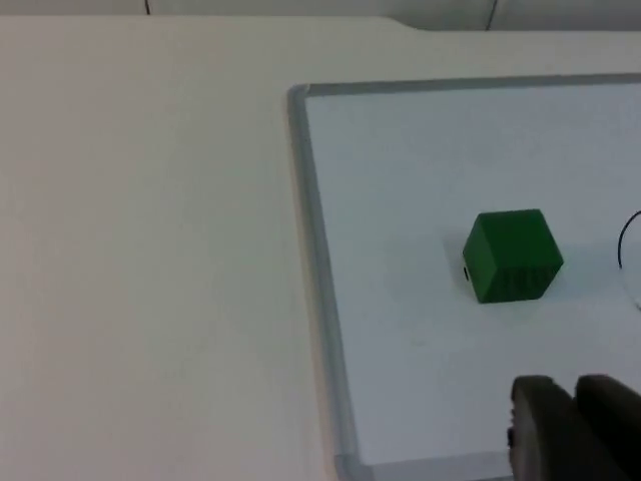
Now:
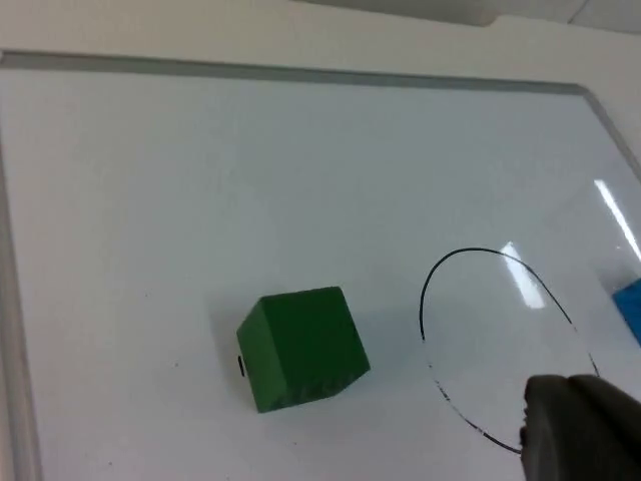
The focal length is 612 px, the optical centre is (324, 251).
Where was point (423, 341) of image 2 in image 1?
[620, 268]
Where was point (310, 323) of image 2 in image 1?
[514, 230]
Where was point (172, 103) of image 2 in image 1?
[414, 113]
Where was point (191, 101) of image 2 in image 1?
[427, 110]
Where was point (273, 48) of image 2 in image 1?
[490, 72]
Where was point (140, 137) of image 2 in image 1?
[392, 135]
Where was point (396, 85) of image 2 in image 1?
[597, 88]
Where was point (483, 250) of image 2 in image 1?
out of view
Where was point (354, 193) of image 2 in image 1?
[557, 166]
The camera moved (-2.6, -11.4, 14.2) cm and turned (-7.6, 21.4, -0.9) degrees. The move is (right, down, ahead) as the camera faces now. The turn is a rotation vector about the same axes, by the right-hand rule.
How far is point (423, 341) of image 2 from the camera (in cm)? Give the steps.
In image 1: (620, 268)
Lens distortion: small
With the camera's turn undone = (620, 268) rotated by (7.6, -21.4, 0.9) degrees = (372, 191)
Disparity in y = 191 - 341 = -150 px
Pixels from centre = 191 - 251 = -60 px
Depth = (focal length * move down - pixels from centre * move ahead) / disparity = (612 * (-11.4) - (-60) * 14.2) / (-150) = (-6976.8 - (-852)) / (-150) = -6124.8 / (-150) = 40.8 cm
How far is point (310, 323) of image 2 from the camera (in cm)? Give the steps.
In image 1: (514, 230)
Lens distortion: small
With the camera's turn undone = (514, 230) rotated by (7.6, -21.4, 0.9) degrees = (281, 151)
Disparity in y = 151 - 323 = -172 px
Pixels from centre = 151 - 251 = -100 px
Depth = (focal length * move down - pixels from centre * move ahead) / disparity = (612 * (-11.4) - (-100) * 14.2) / (-172) = (-6976.8 - (-1420)) / (-172) = -5556.8 / (-172) = 32.3 cm
